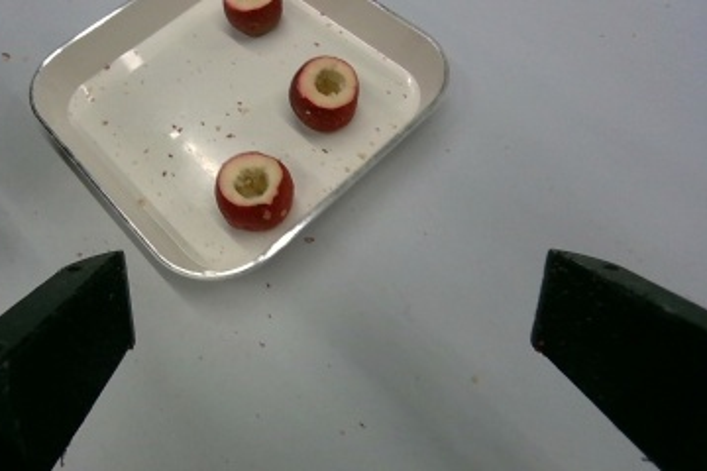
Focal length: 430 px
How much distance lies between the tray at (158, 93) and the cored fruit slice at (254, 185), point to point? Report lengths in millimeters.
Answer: 83 mm
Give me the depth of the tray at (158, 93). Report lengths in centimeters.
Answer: 20.8 cm
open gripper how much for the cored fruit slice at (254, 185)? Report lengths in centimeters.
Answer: 2.9 cm
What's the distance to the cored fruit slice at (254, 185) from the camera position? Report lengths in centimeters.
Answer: 16.6 cm
